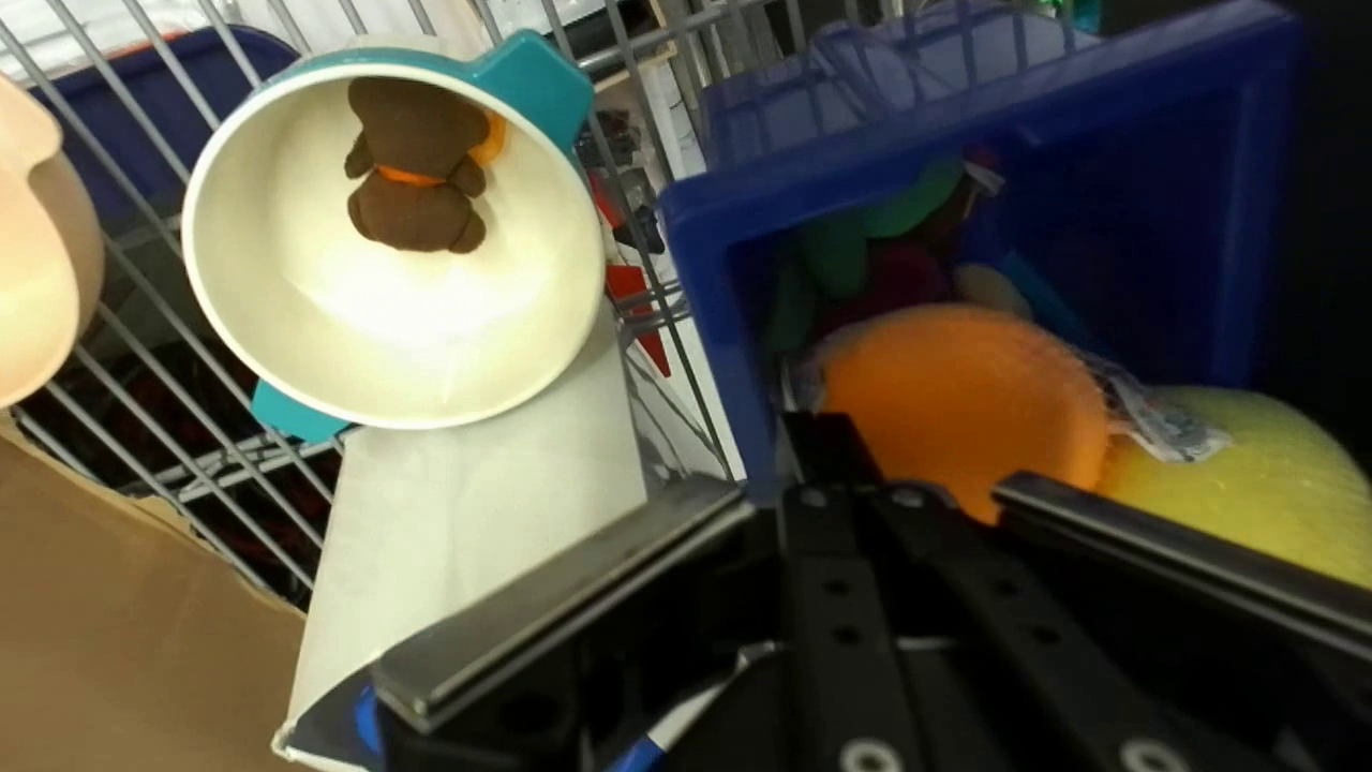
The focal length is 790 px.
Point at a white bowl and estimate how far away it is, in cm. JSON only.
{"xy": [407, 339], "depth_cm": 28.3}
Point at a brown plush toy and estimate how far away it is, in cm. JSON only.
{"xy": [426, 127], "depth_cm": 24.8}
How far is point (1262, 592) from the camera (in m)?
0.096
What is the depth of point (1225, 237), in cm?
18.7
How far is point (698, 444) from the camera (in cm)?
35.8
